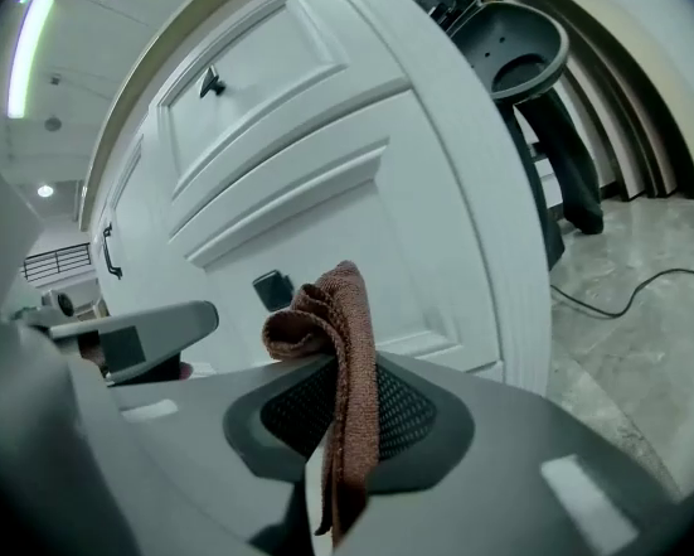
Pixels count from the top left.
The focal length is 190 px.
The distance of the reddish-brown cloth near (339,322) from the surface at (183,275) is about 0.214 m.
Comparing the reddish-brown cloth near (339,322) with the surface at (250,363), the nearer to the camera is the reddish-brown cloth near (339,322).
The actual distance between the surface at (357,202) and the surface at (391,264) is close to 0.050 m.
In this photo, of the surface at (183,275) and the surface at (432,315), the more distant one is the surface at (183,275).
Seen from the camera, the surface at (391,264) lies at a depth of 0.133 m.
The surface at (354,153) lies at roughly 0.111 m from the camera.
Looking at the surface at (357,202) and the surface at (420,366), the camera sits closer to the surface at (420,366).
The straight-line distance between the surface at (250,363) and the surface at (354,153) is 0.243 m.
